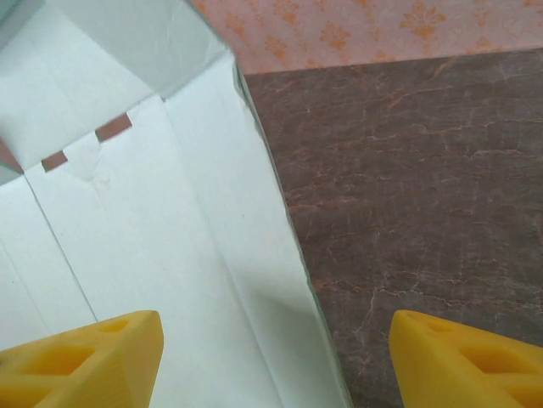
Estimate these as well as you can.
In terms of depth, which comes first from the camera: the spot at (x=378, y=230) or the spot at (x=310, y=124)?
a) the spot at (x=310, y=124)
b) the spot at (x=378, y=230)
b
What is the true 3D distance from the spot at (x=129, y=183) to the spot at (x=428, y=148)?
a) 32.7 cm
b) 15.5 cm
a
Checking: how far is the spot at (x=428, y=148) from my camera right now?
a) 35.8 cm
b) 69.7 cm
a
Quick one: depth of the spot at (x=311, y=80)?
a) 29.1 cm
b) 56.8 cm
b
